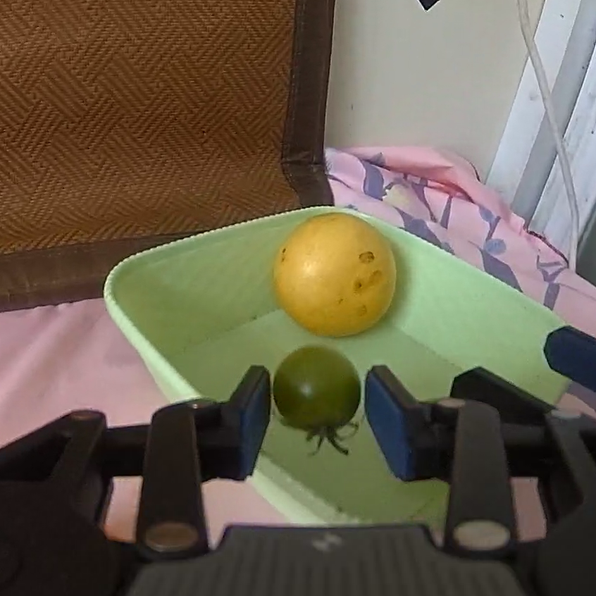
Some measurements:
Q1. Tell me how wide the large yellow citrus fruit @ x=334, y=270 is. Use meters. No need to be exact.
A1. Approx. 0.06 meters

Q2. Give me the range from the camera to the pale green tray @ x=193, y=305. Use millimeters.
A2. Approx. 254 millimeters

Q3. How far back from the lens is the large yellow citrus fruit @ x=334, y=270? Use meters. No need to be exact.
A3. Approx. 0.26 meters

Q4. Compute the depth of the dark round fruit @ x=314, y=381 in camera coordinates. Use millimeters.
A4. Approx. 148 millimeters

